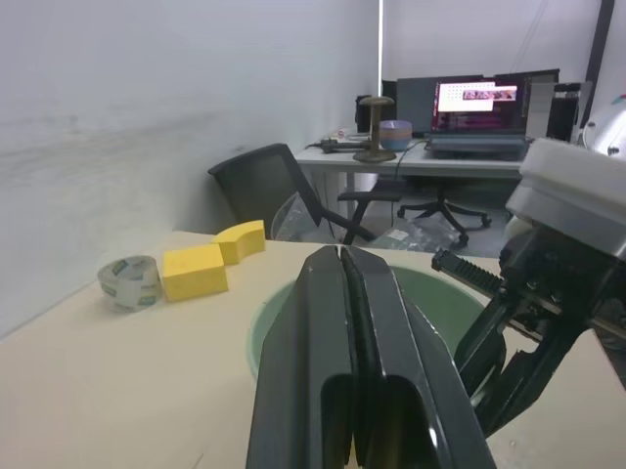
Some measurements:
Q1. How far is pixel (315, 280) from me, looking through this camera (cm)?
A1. about 7.4 centimetres

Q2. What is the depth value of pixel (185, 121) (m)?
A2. about 0.880 metres

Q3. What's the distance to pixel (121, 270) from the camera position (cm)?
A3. about 62.1 centimetres

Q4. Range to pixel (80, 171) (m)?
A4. about 0.654 metres

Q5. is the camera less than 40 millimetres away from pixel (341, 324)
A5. nope

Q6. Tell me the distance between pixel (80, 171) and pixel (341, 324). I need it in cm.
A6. about 72.4 centimetres

